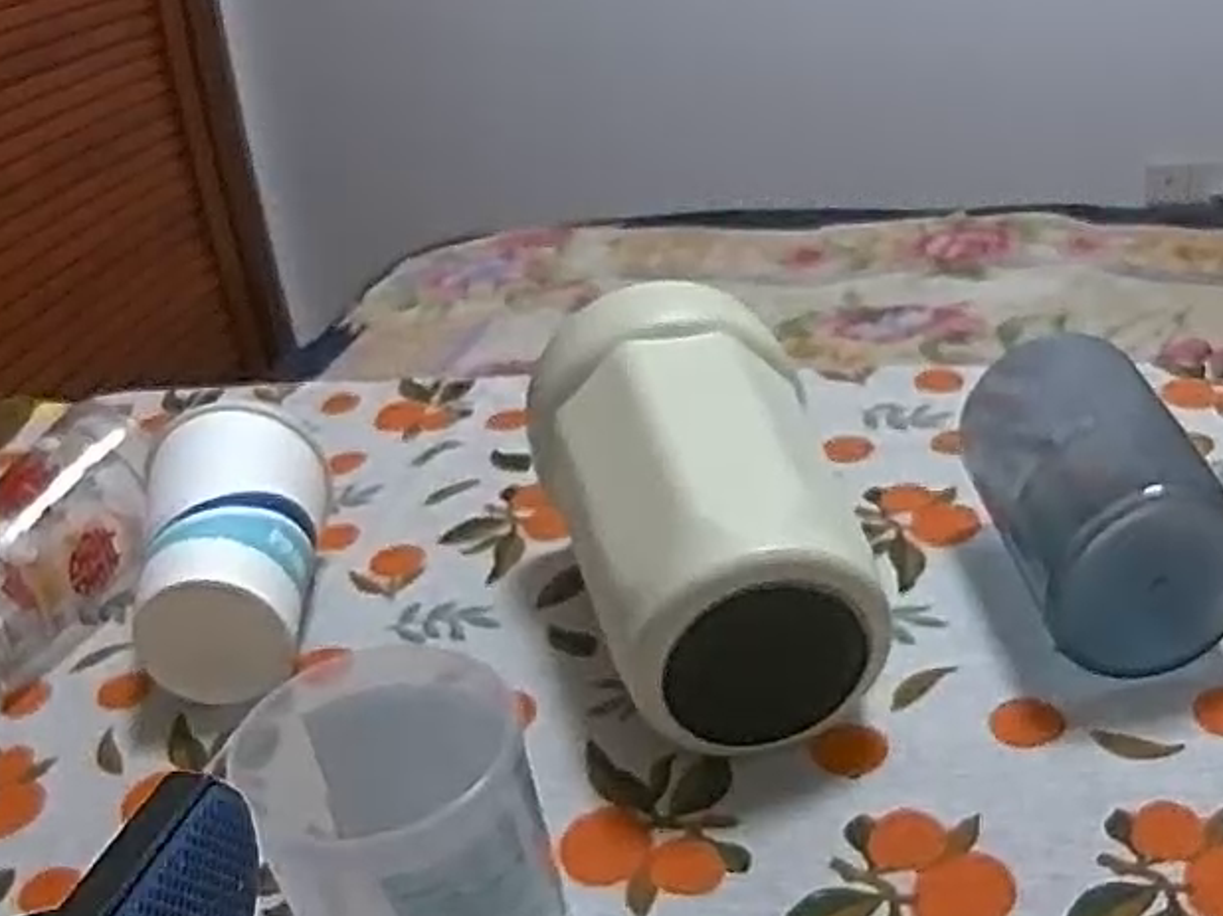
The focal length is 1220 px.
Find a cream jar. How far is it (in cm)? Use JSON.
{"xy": [713, 543], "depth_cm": 28.9}
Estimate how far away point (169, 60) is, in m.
1.27
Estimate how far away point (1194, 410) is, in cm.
47.1
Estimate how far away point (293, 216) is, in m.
2.46
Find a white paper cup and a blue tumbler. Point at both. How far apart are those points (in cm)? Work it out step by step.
White paper cup: pixel (228, 552), depth: about 33.9 cm
Blue tumbler: pixel (1109, 533), depth: about 30.7 cm
Offset across the image: about 24.9 cm
Depth offset = 33.9 - 30.7 = 3.2 cm
Total distance = sqrt(offset across the image^2 + depth offset^2) = sqrt(24.9^2 + 3.2^2) = 25.1 cm
